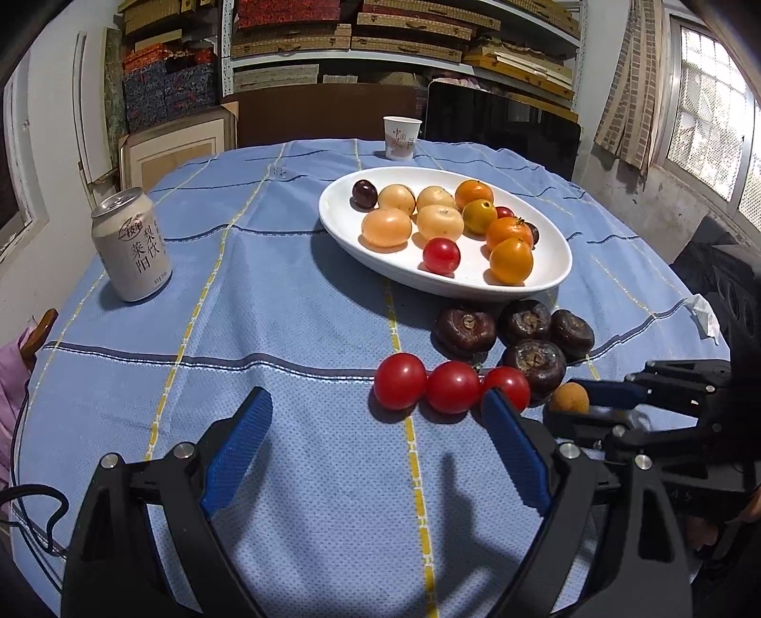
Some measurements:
> How wide do my fingers need to spread to hold one of the tomatoes? I need it in cm. Answer in JSON.
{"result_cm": 3.0}
> Tell me which of the drink can and the paper cup is more distant from the lens. Answer in JSON.
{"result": "paper cup"}
> Compute the norm of the vector from the drink can near (131, 244) to the paper cup near (402, 137). I need it in cm. Answer in JSON.
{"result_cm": 47.1}
